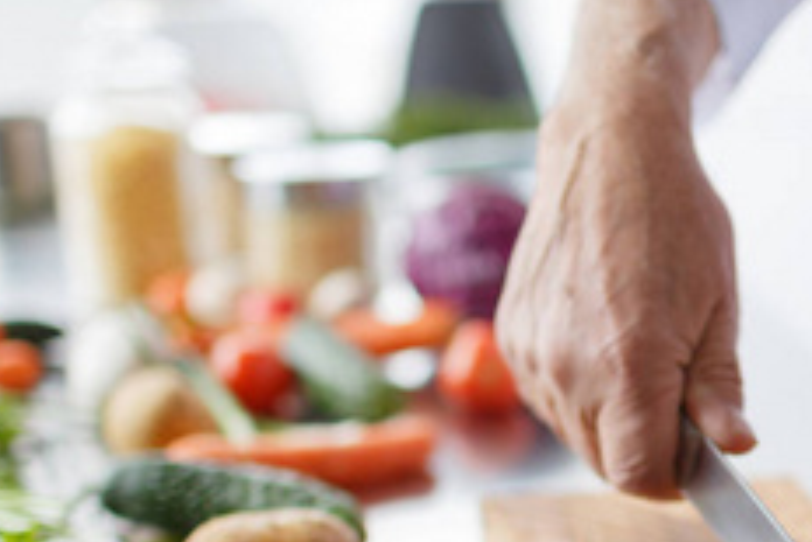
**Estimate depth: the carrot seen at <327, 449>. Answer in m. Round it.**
1.22

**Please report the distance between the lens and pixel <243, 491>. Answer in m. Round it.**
1.07

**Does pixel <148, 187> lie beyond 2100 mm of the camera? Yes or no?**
no

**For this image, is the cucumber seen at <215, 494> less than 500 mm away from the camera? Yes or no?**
no

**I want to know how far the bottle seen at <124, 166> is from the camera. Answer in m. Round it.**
1.58

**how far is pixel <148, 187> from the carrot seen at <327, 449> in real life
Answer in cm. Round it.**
46

